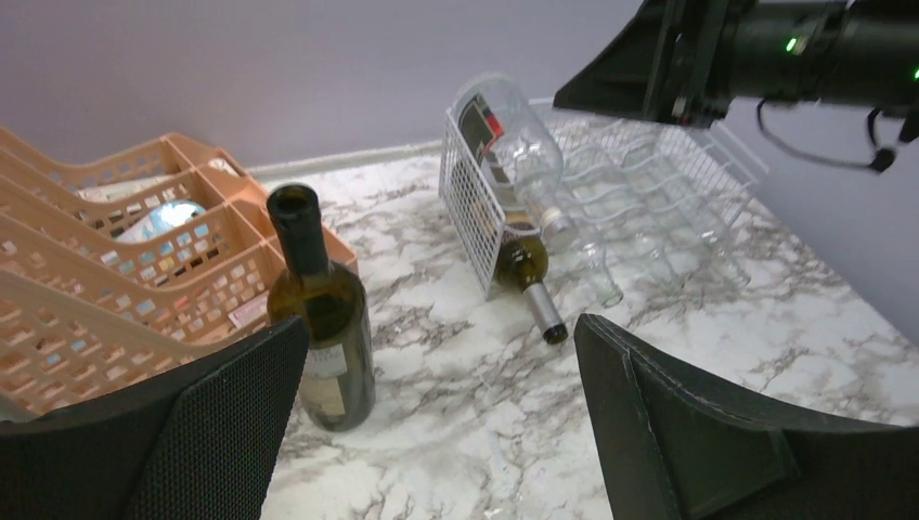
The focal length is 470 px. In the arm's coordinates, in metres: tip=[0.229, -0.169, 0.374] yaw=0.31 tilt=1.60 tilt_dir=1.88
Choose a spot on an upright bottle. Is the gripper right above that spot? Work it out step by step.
Upright bottle: pixel (326, 326)
Where the gripper would land: below the picture
Gap right in the picture ≈ -0.072 m
Gap up in the picture ≈ 0.106 m
Picture right, in the arm's axes = (cos(yaw), sin(yaw)) = (cos(0.31), sin(0.31)) = (0.952, 0.305)
Picture up, in the arm's axes = (-sin(yaw), cos(yaw)) = (-0.305, 0.952)
Move = gap right * picture right + gap up * picture up = -0.072 * (0.952, 0.305) + 0.106 * (-0.305, 0.952) = (-0.101, 0.079) m
Target = tip + move = (0.229, -0.169) + (-0.101, 0.079) = (0.128, -0.090) m
Distance to move = sqrt((-0.101)^2 + 0.079^2) = 0.128 m
Lined up (within 0.02 m)? 0.128 >= 0.02, so no
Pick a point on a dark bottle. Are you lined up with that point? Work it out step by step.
Dark bottle: pixel (526, 265)
Where the gripper would land: below the picture
Gap right in the picture ≈ 0.115 m
Gap up in the picture ≈ 0.284 m
Picture right, in the arm's axes = (cos(yaw), sin(yaw)) = (cos(0.31), sin(0.31)) = (0.952, 0.305)
Picture up, in the arm's axes = (-sin(yaw), cos(yaw)) = (-0.305, 0.952)
Move = gap right * picture right + gap up * picture up = 0.115 * (0.952, 0.305) + 0.284 * (-0.305, 0.952) = (0.023, 0.305) m
Target = tip + move = (0.229, -0.169) + (0.023, 0.305) = (0.252, 0.136) m
Distance to move = sqrt(0.023^2 + 0.305^2) = 0.306 m
Lined up (within 0.02 m)? 0.306 >= 0.02, so no
